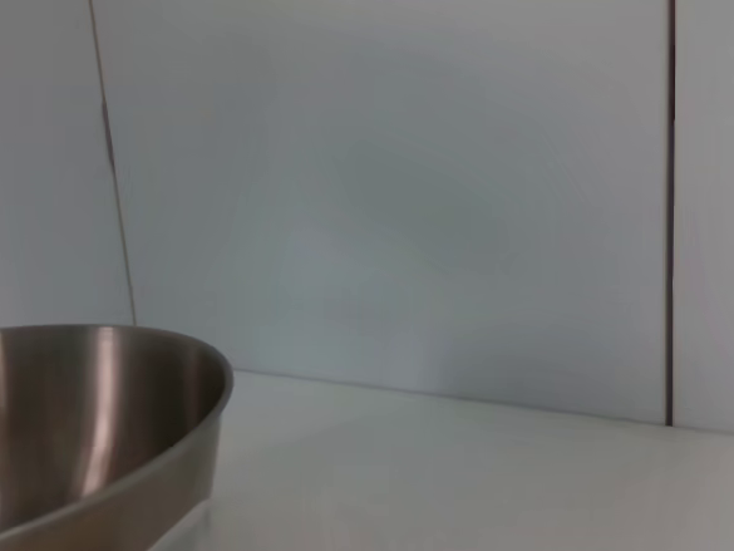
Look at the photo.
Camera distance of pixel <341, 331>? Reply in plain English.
Close to 50.2 centimetres.
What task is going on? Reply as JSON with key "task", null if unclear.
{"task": null}
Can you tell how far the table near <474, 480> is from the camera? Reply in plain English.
I'd say 37.4 centimetres.
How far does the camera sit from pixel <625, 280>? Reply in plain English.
Maybe 39.8 centimetres.
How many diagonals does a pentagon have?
A pentagon has five diagonals.
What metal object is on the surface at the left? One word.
Bowl
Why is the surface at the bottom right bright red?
It isn't red; that surface is plain white.
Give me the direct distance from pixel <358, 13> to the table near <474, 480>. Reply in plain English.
About 26.6 centimetres, straight-line.
